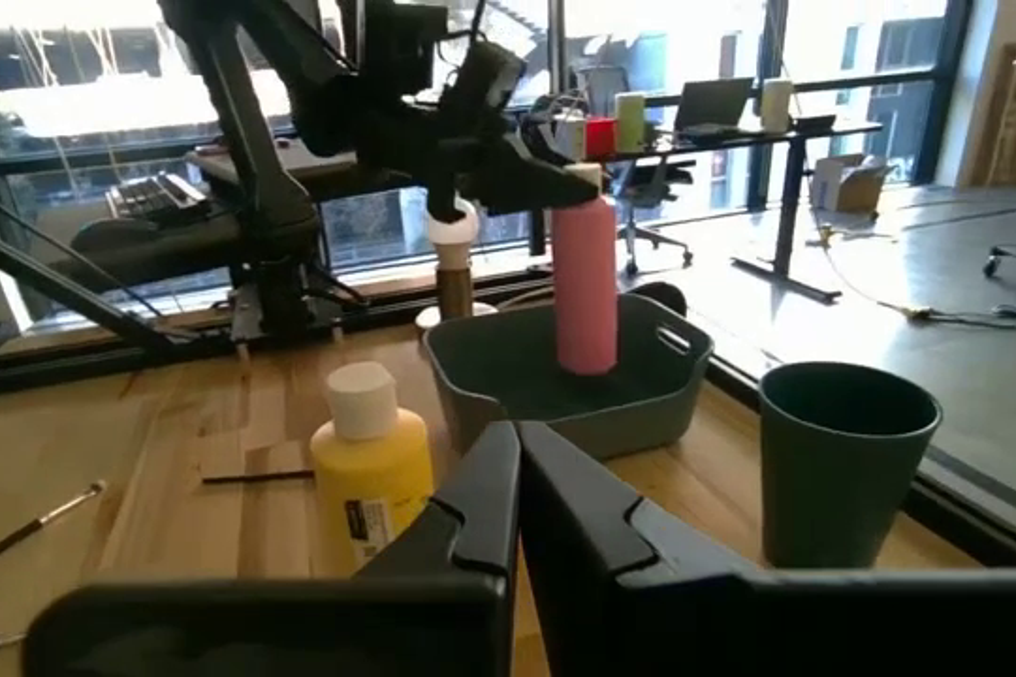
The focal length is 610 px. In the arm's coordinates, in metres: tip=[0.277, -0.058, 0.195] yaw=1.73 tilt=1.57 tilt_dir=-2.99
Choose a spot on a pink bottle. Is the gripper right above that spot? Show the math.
Pink bottle: pixel (582, 224)
Spot straight below the gripper: below the image
Gap right in the image: about 0.071 m
Gap up in the image: about 0.353 m
Image right, in the arm's axes = (cos(yaw), sin(yaw)) = (cos(1.73), sin(1.73)) = (-0.159, 0.987)
Image up, in the arm's axes = (-sin(yaw), cos(yaw)) = (-0.987, -0.159)
Move = gap right * image right + gap up * image up = 0.071 * (-0.159, 0.987) + 0.353 * (-0.987, -0.159) = (-0.360, 0.014) m
Goal = tip + move = (0.277, -0.058) + (-0.360, 0.014) = (-0.083, -0.044) m
Distance to move = sqrt((-0.360)^2 + 0.014^2) = 0.360 m
Lined up (within 0.02 m)? 0.360 >= 0.02, so no
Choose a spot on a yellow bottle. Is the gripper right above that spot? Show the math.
Yellow bottle: pixel (369, 448)
Spot straight below the gripper: below the image
Gap right in the image: about -0.056 m
Gap up in the image: about 0.115 m
Image right, in the arm's axes = (cos(yaw), sin(yaw)) = (cos(1.73), sin(1.73)) = (-0.159, 0.987)
Image up, in the arm's axes = (-sin(yaw), cos(yaw)) = (-0.987, -0.159)
Move = gap right * image right + gap up * image up = -0.056 * (-0.159, 0.987) + 0.115 * (-0.987, -0.159) = (-0.105, -0.074) m
Goal = tip + move = (0.277, -0.058) + (-0.105, -0.074) = (0.172, -0.132) m
Distance to move = sqrt((-0.105)^2 + (-0.074)^2) = 0.128 m
Lined up (within 0.02 m)? 0.128 >= 0.02, so no
